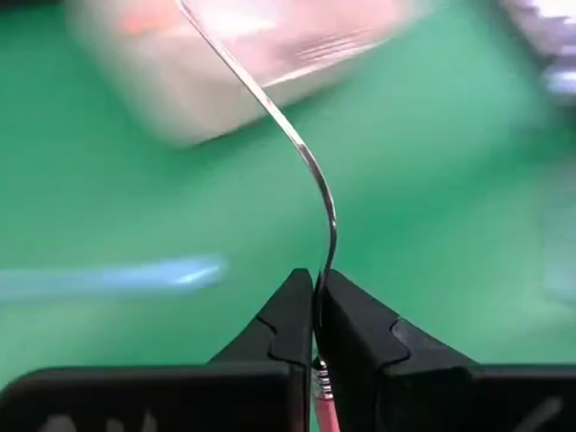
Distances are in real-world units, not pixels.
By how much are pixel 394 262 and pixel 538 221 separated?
221 millimetres

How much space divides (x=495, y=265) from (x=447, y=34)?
0.283 m

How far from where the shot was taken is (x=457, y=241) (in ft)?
1.121

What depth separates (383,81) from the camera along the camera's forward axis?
0.373 m

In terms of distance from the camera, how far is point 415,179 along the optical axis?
34.4 centimetres

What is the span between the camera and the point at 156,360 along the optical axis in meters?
0.196

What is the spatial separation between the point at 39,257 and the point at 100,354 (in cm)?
5.7

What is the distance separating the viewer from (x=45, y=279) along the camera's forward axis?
0.609 feet

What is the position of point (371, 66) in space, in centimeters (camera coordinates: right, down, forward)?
(7.9, -14.2, 37.2)

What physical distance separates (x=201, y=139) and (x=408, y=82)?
240 mm

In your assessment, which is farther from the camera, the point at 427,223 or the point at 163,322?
the point at 427,223

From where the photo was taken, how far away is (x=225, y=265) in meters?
0.232

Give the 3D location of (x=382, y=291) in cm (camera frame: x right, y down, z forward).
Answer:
(6.8, 5.4, 28.3)

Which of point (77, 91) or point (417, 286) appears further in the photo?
point (417, 286)

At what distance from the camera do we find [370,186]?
1.031 ft

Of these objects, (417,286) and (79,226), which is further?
(417,286)

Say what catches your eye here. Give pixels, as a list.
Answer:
- red-pink handle (321,407)

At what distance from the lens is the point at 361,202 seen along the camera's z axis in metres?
0.304
